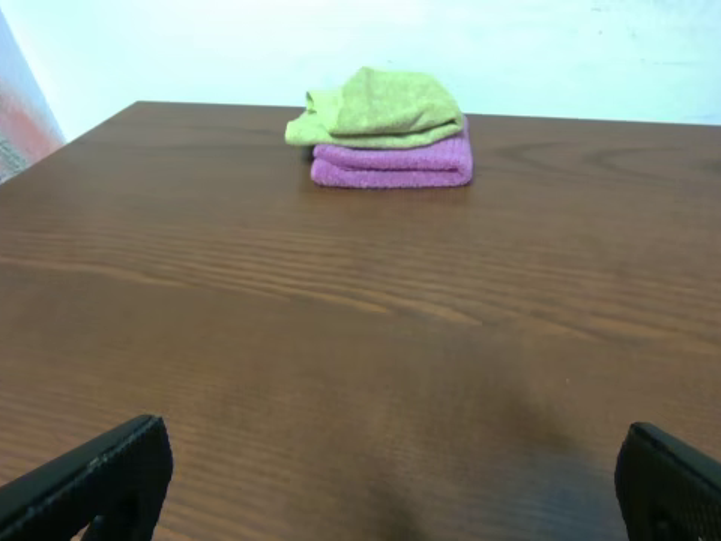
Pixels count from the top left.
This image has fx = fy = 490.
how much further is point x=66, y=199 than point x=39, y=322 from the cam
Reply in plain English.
About 145 millimetres further away.
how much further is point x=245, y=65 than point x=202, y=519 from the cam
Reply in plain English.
About 438 millimetres further away.
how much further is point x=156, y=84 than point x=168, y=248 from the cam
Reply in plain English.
About 311 millimetres further away.
